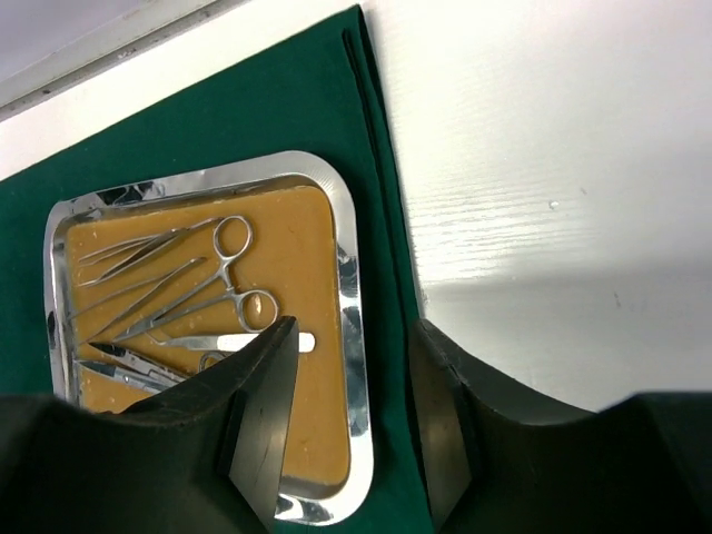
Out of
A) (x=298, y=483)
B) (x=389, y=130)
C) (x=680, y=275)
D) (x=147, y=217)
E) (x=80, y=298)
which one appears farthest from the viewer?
(x=80, y=298)

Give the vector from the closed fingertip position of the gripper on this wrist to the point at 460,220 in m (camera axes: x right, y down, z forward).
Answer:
(0.049, -0.038, 0.042)

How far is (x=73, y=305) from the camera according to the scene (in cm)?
31.8

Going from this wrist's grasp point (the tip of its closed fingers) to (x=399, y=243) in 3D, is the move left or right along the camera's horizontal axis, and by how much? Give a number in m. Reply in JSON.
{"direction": "right", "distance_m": 0.024}

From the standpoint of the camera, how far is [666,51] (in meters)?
0.154

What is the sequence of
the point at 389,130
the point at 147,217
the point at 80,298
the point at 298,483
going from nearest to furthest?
the point at 389,130, the point at 298,483, the point at 147,217, the point at 80,298

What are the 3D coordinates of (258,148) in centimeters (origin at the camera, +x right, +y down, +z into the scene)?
(-5.1, -6.3, 23.6)

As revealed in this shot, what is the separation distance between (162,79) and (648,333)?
0.290 metres

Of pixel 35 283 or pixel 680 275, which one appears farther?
pixel 35 283

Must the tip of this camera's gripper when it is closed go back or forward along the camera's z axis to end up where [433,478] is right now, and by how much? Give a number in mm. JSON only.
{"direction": "back", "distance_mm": 49}

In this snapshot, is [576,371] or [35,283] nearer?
[576,371]

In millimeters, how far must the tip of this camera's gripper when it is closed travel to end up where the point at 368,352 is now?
66

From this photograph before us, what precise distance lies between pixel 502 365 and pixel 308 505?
0.398 ft

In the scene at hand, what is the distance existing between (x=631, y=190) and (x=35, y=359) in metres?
0.427

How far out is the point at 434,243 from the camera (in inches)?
7.75

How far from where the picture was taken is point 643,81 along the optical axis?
0.518ft

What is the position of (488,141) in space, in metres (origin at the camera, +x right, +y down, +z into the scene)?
(0.057, -0.052, 0.184)

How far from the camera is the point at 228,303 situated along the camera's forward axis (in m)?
0.247

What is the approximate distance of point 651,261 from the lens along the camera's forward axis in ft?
0.526

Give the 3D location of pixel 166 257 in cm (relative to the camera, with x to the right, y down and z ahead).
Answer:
(-11.5, -0.5, 26.8)

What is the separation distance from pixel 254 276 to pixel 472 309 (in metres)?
0.116

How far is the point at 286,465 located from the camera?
0.234 m

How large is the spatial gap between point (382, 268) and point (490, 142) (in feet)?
0.237

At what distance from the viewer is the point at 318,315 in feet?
0.722

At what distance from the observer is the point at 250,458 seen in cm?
7.6

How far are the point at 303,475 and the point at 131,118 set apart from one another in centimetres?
24.4
